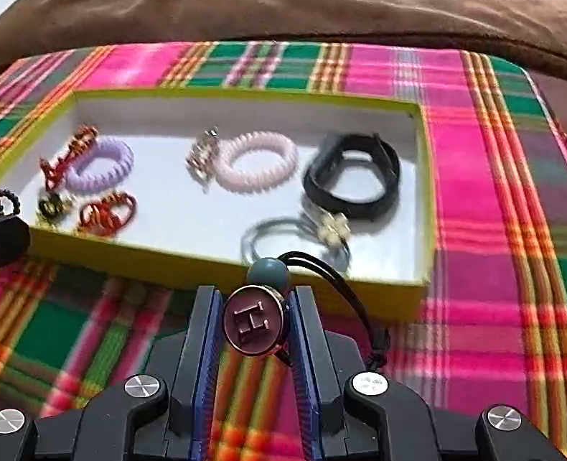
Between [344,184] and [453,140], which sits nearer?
[344,184]

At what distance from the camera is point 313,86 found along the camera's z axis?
0.361 metres

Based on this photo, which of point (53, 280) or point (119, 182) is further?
point (119, 182)

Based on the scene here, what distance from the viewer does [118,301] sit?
0.726 ft

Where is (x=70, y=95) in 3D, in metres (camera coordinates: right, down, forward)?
(-0.177, -0.111, 0.325)

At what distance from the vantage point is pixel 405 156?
286 millimetres

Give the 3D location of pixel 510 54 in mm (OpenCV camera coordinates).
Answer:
(378, -275, 613)

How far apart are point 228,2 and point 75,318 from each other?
2.253 ft

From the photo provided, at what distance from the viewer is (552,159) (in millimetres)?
278

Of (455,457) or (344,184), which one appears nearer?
(455,457)

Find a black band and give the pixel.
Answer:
(354,175)

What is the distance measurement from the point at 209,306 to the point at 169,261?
100mm

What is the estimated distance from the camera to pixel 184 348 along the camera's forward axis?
0.311 ft

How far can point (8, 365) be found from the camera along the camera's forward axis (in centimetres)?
19.2

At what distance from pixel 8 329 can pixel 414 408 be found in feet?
0.723

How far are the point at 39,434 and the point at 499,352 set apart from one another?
190mm

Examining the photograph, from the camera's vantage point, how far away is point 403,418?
0.241 feet

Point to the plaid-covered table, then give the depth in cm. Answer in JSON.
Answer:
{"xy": [505, 211], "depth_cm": 24.8}

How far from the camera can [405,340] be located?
0.650ft
